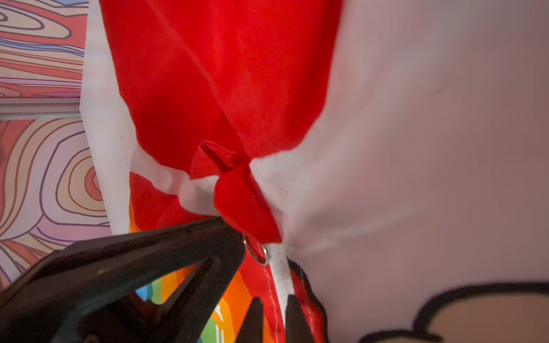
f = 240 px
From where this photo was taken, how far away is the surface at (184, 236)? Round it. Close to 12 cm.
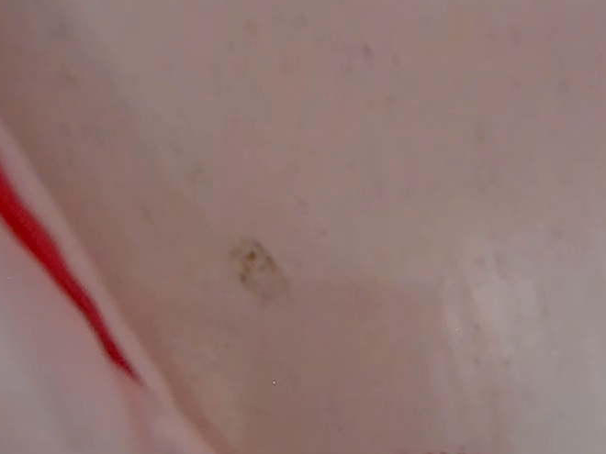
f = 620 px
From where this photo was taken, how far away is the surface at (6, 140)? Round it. Close to 7 cm.
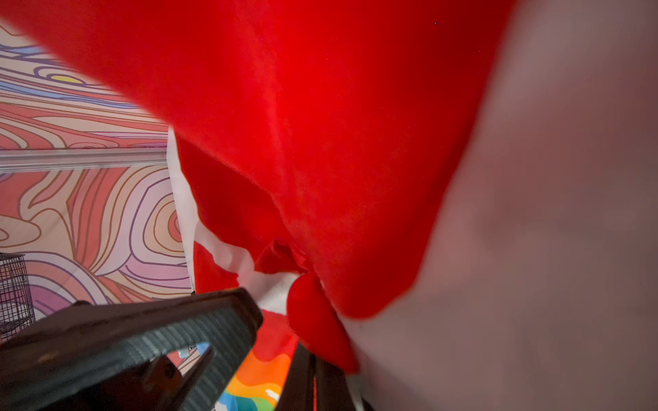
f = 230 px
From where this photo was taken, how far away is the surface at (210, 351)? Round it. Close to 9 cm.
